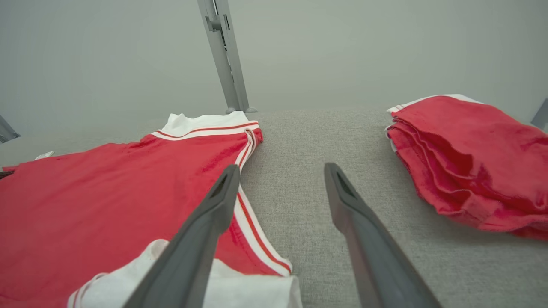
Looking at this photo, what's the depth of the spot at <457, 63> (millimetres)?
It's roughly 533 mm from the lens.
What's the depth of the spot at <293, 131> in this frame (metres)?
Estimated at 0.298 m.
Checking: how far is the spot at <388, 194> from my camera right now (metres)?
Estimated at 0.190 m.
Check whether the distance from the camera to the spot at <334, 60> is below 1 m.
yep
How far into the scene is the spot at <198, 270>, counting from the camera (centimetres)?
6.2 cm from the camera.
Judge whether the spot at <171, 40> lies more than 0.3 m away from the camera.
yep
